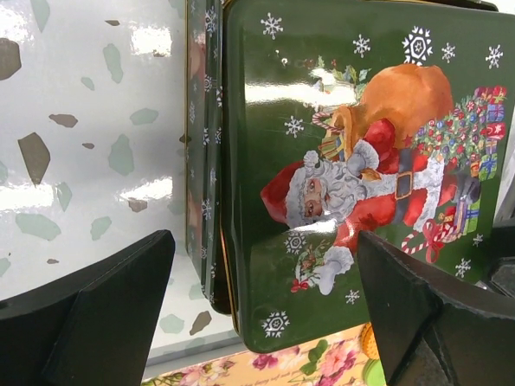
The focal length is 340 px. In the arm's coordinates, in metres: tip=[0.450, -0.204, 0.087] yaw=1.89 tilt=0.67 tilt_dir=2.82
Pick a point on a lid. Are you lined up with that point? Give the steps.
Lid: pixel (368, 109)
Going straight down, the gripper lands at: (263, 235)
Error right in the picture: about 0.052 m
Error up in the picture: about 0.053 m
Picture right, in the arm's axes = (cos(yaw), sin(yaw)) = (cos(1.89), sin(1.89)) = (-0.314, 0.949)
Picture up, in the arm's axes = (-sin(yaw), cos(yaw)) = (-0.949, -0.314)
Move = error right * picture right + error up * picture up = 0.052 * (-0.314, 0.949) + 0.053 * (-0.949, -0.314) = (-0.067, 0.033) m
Target = tip + move = (0.450, -0.204) + (-0.067, 0.033) = (0.383, -0.171) m
Distance to move = sqrt((-0.067)^2 + 0.033^2) = 0.075 m
Lined up (within 0.02 m)? 0.075 >= 0.02, so no
